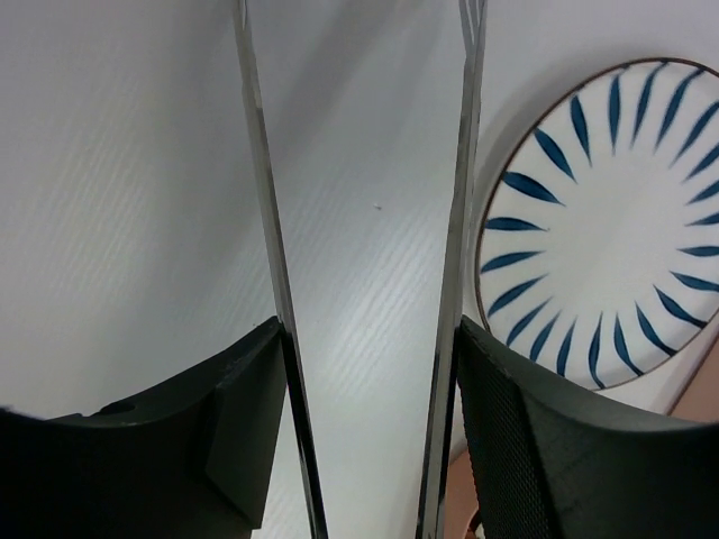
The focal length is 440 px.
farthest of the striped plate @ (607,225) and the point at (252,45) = the striped plate @ (607,225)
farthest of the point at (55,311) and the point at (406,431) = the point at (406,431)
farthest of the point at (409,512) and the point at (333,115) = the point at (409,512)
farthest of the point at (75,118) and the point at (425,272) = the point at (425,272)
